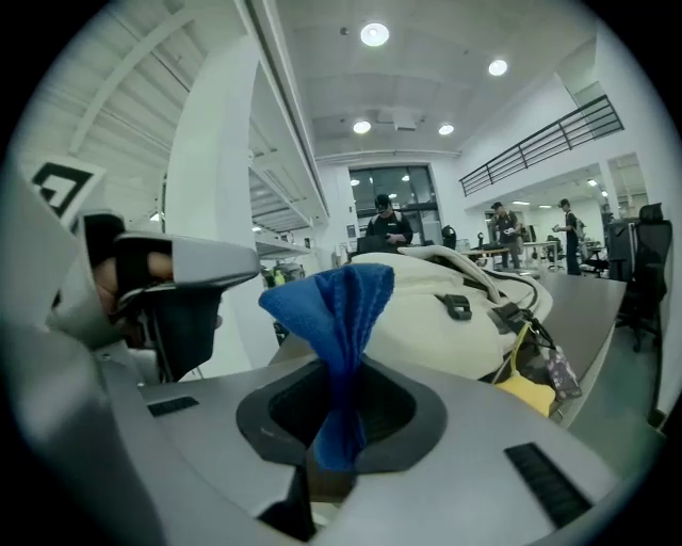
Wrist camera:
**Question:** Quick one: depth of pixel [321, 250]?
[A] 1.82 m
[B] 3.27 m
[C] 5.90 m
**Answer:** C

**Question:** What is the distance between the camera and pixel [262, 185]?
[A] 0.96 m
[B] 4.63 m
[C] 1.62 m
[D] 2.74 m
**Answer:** A

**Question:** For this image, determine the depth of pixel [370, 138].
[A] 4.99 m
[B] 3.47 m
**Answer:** A

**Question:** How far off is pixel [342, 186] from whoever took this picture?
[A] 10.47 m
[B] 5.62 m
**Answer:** B

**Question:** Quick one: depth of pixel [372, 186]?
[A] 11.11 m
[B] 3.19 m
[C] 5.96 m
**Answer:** C

